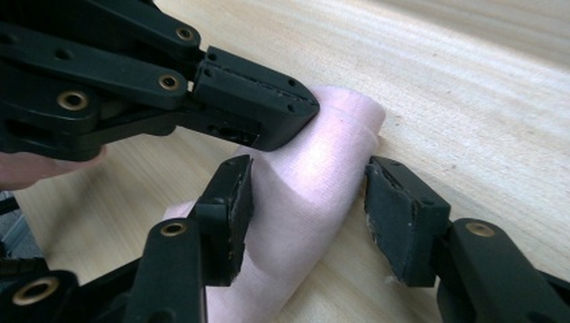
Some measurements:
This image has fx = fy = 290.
From the camera's point of view, is the point at (166, 19) more than 2 in away? Answer: Yes
Give me the depth of the cloth at (309, 176). In inches, please. Number only. Answer: 3.3
How far from the camera would you say the point at (207, 233) is? In inches, please. Number only. Answer: 2.6
Find the distance between the point at (184, 218) and the camera. In inches, please. Number only. Answer: 2.6
Give me the depth of the point at (32, 14). In inches, please. Number only. Answer: 3.1
What is the distance between the camera and the point at (86, 54)? In inches, please. Number only. Answer: 2.7
